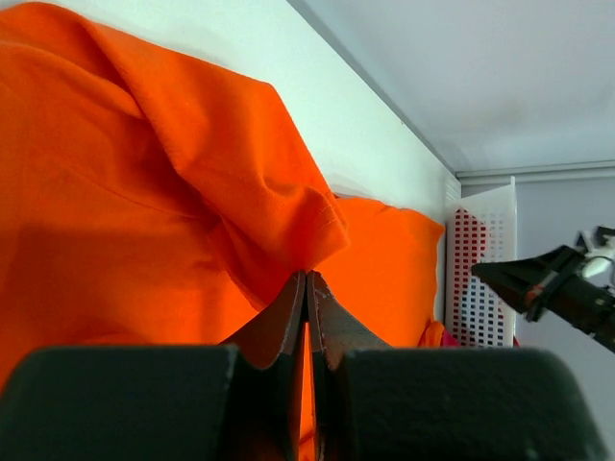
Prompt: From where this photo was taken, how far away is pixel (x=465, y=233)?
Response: around 60.8 centimeters

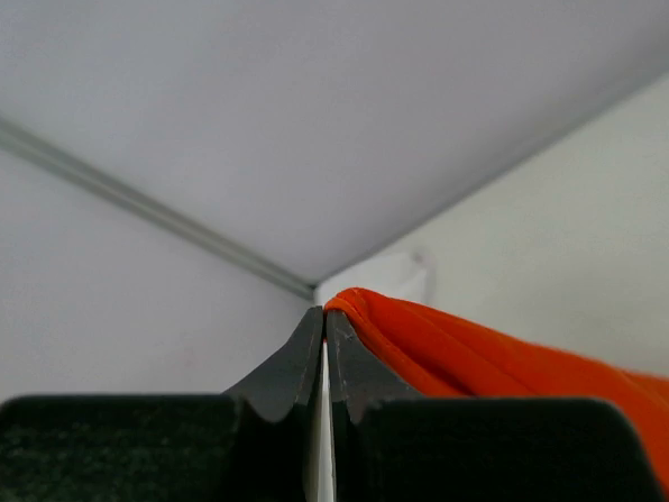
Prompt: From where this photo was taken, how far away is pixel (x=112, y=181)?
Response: around 64.5 centimeters

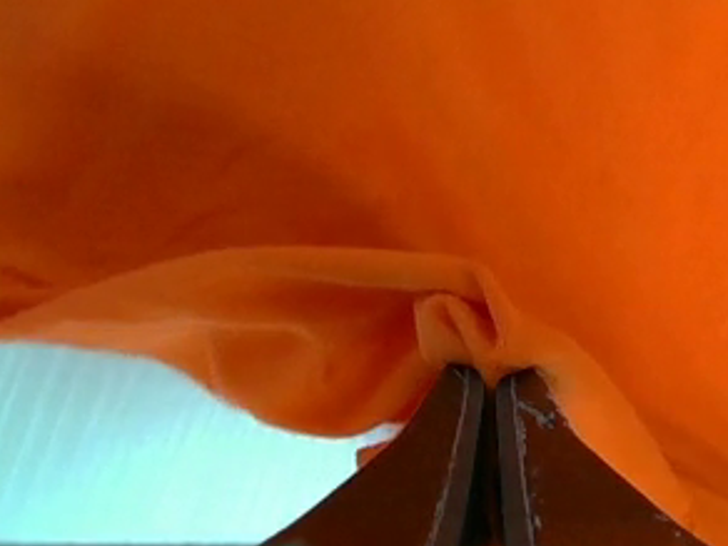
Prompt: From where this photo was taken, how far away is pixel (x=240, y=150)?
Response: around 24.6 centimeters

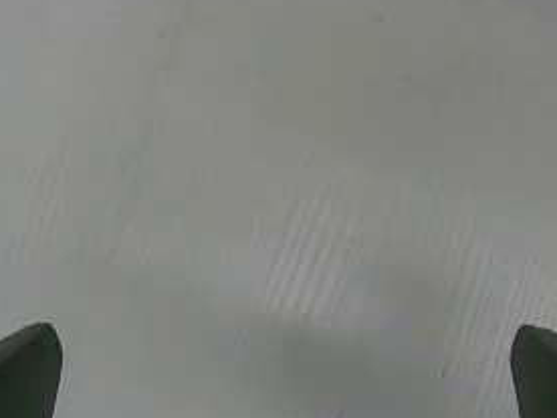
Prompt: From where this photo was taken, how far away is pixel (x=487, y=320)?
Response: around 33.1 centimeters

